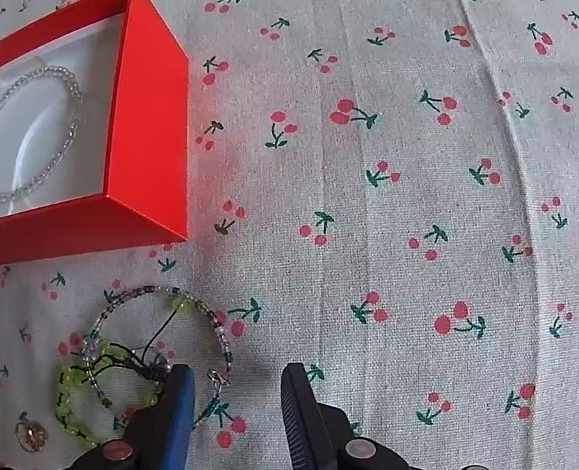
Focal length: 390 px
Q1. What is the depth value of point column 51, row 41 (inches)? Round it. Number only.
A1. 5

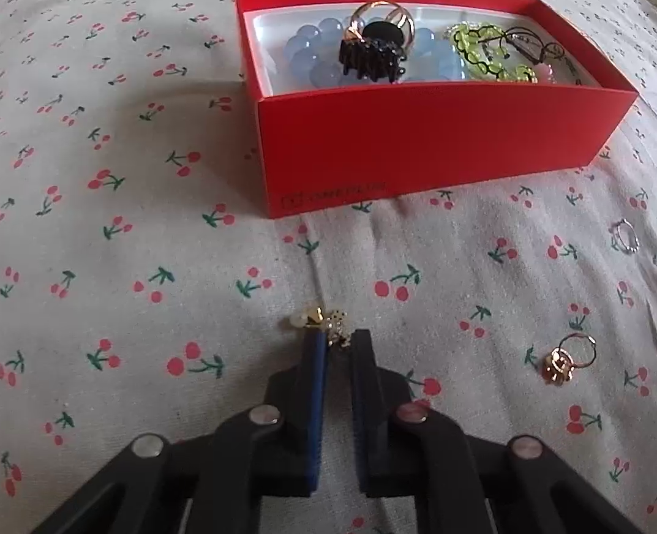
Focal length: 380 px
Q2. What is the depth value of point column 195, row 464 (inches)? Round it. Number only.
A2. 3

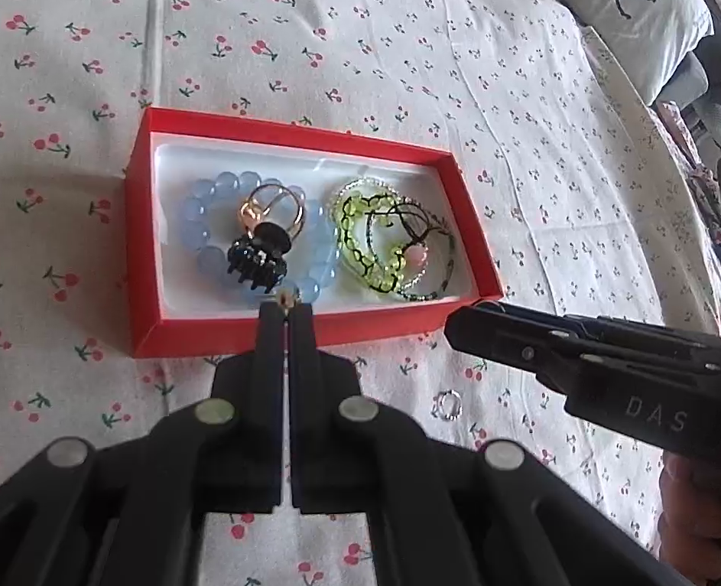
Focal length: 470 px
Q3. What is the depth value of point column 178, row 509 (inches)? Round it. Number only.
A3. 2

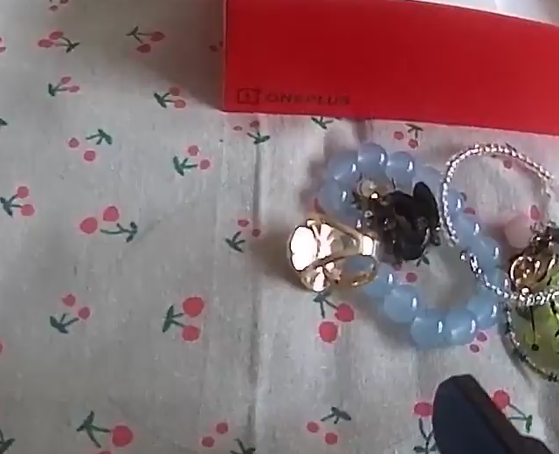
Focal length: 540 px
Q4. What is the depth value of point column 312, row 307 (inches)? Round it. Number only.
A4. 6

